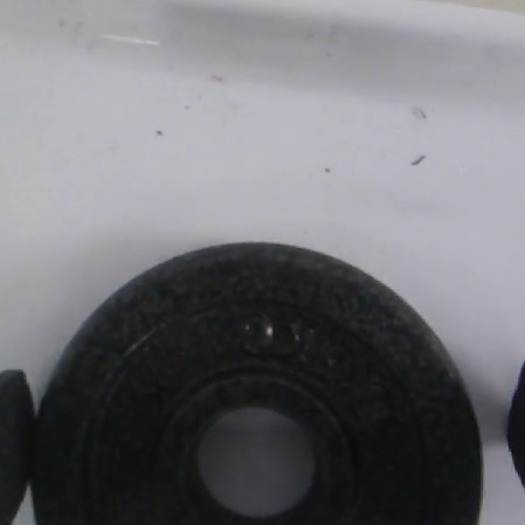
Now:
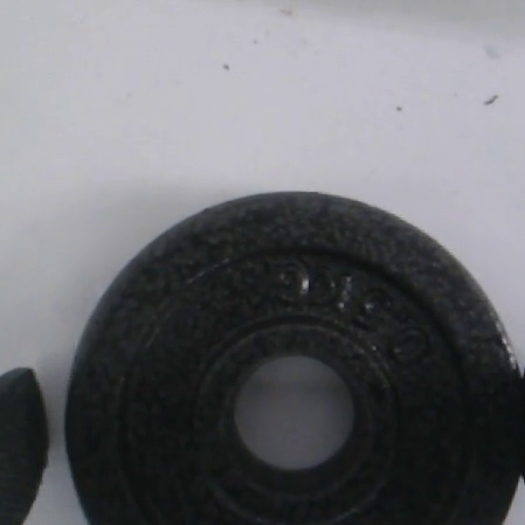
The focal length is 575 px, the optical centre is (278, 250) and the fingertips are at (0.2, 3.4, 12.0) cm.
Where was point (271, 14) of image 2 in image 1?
[203, 80]
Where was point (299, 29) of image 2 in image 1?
[231, 93]
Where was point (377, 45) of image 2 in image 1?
[305, 106]
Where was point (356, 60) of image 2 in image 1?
[285, 121]
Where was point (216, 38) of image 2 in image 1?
[151, 102]
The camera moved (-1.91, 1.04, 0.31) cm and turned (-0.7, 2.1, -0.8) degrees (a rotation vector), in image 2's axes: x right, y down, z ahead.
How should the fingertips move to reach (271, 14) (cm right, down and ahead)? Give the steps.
Match in image 1: (203, 80)
Lens distortion: small
Without the rotation = (203, 80) rotated by (0.7, -2.1, 0.8) degrees = (184, 70)
Shift in x = 184 - 271 = -87 px
Pixels from centre = 184 - 278 = -94 px
Depth = (focal length × move right - pixels from centre × move ahead) / shift = (575 × (-1.91) - (-94) × 0.31) / (-87) = (-1098.25 - (-29.14)) / (-87) = -1069.11 / (-87) = 12.3 cm
Right of the camera = (x - centre x) × depth / focal length = (271 - 278) × 12.3 / 575 = -0.1 cm
Down from the camera = (y - centre y) × depth / focal length = (14 - 250) × 12.3 / 575 = -5.0 cm
Offset = (right, down, depth) - fingertips = (-0.1, -5.0, 12.3) - (0.2, 3.4, 12.0) = (-0.3, -8.4, 0.3) cm
Between the fingers? no
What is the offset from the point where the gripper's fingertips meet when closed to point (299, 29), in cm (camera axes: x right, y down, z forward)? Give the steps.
Match in image 1: (231, 93)
Lens distortion: small
Without the rotation = (231, 93) rotated by (0.7, -2.1, 0.8) degrees = (212, 84)
Shift in x = 212 - 299 = -87 px
Pixels from centre = 212 - 278 = -66 px
Depth = (focal length × move right - pixels from centre × move ahead) / shift = (575 × (-1.91) - (-66) × 0.31) / (-87) = (-1098.25 - (-20.46)) / (-87) = -1077.79 / (-87) = 12.4 cm
Right of the camera = (x - centre x) × depth / focal length = (299 - 278) × 12.4 / 575 = 0.5 cm
Down from the camera = (y - centre y) × depth / focal length = (29 - 250) × 12.4 / 575 = -4.8 cm
Offset = (right, down, depth) - fingertips = (0.5, -4.8, 12.4) - (0.2, 3.4, 12.0) = (0.3, -8.2, 0.4) cm
Between the fingers? no
